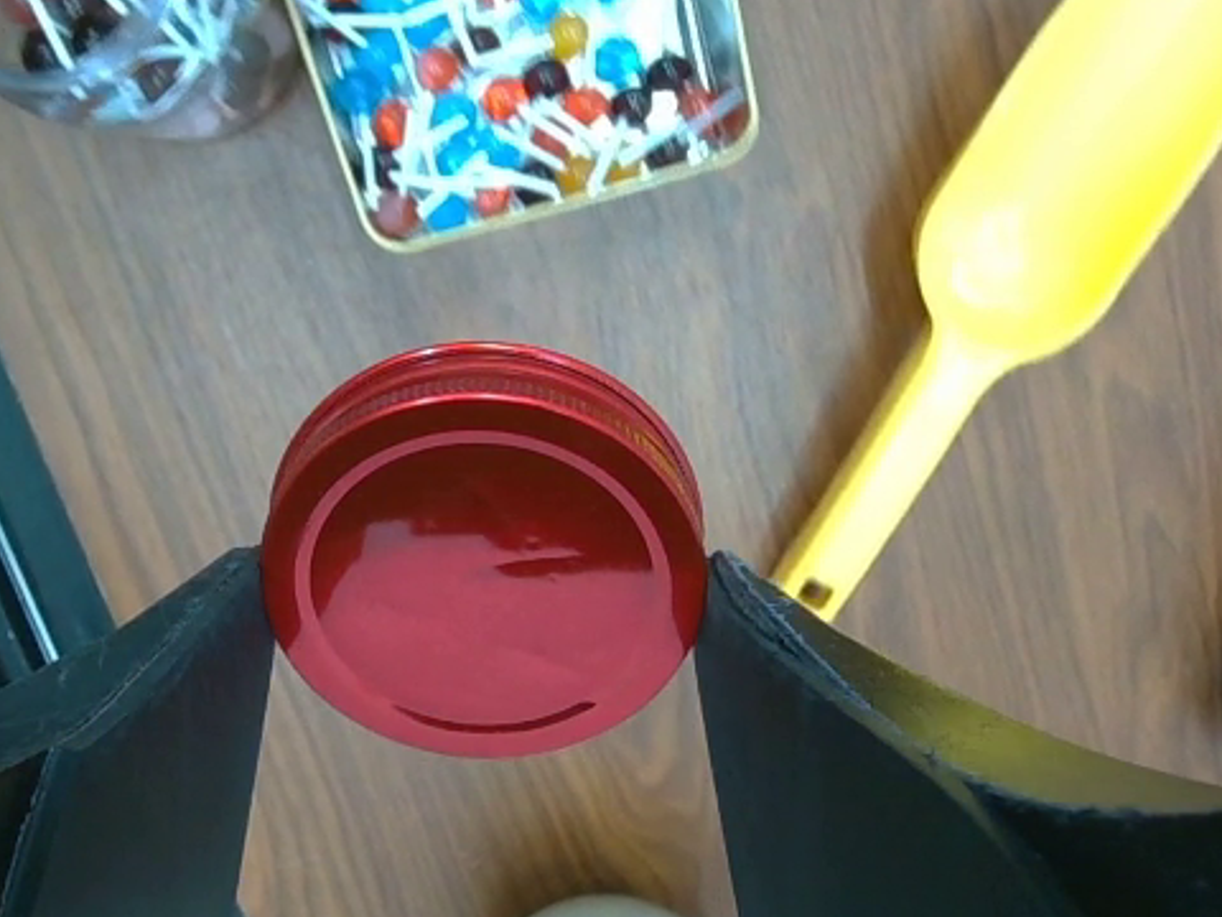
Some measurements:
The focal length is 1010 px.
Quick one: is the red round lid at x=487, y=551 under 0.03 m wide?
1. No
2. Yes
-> 1
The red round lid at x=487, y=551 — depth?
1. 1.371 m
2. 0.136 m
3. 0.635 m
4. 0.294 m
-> 2
